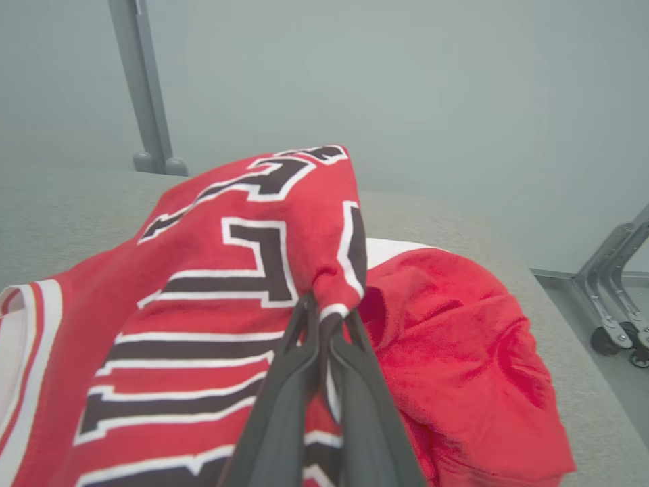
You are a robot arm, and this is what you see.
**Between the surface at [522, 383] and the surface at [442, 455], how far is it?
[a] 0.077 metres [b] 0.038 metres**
[a]

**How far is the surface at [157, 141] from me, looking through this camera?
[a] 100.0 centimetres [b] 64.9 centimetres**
[b]

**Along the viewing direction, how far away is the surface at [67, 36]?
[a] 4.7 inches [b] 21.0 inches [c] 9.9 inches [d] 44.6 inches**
[b]

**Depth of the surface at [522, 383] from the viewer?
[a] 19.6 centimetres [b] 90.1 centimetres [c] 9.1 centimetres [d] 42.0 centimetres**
[a]

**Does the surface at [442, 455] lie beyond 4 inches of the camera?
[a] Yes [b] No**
[a]

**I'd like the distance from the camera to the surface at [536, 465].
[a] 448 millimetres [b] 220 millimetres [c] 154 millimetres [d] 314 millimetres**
[c]

